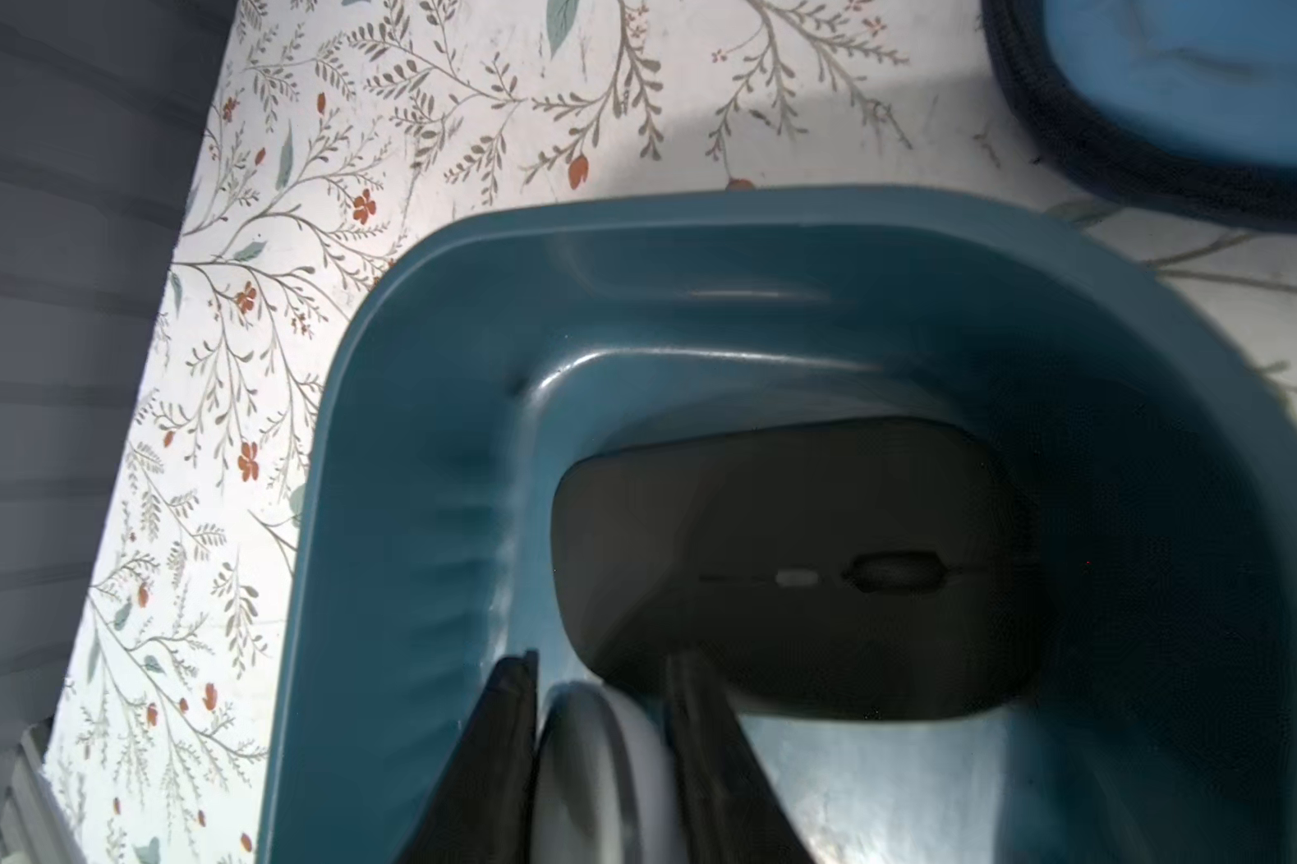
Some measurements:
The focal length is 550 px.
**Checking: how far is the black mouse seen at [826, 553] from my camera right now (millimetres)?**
113

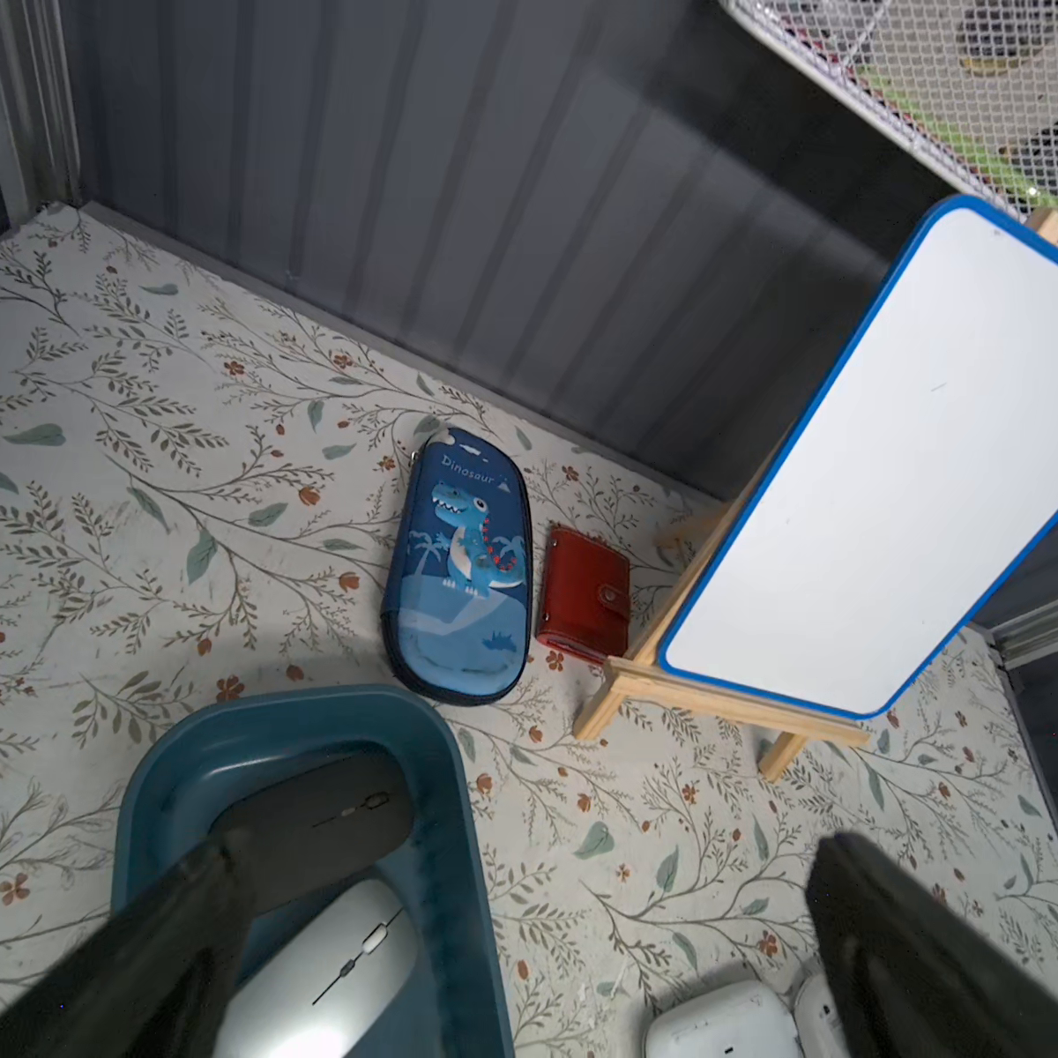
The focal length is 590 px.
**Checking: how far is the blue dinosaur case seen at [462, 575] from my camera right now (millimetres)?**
438

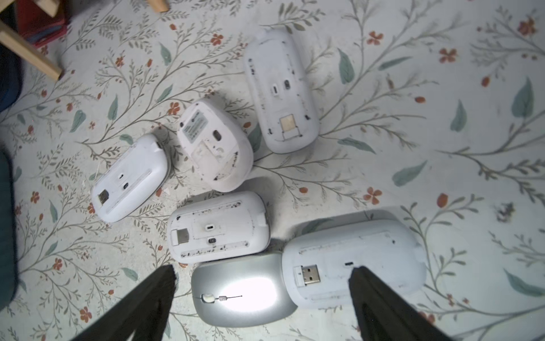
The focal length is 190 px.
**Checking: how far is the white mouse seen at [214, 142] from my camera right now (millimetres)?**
181

